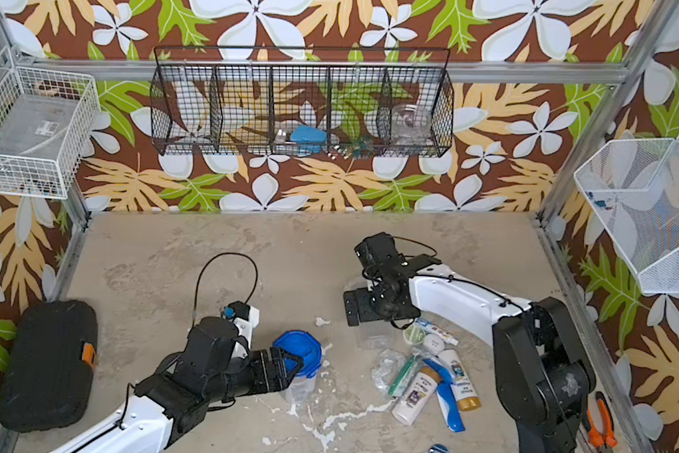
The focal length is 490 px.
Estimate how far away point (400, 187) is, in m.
1.218
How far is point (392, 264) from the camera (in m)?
0.804
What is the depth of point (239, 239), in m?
1.182
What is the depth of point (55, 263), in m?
1.167
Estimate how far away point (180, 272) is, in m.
1.122
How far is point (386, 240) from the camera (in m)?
0.820
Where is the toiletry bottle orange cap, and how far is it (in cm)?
(449, 361), 95.2 cm
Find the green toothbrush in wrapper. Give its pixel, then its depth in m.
(409, 362), 0.946 m
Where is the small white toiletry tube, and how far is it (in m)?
(415, 397), 0.905 m
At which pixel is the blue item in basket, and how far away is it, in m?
(308, 138), 0.960 m
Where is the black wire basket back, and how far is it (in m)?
(272, 102), 0.988 m
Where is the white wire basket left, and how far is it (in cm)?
(26, 132), 86.9 cm
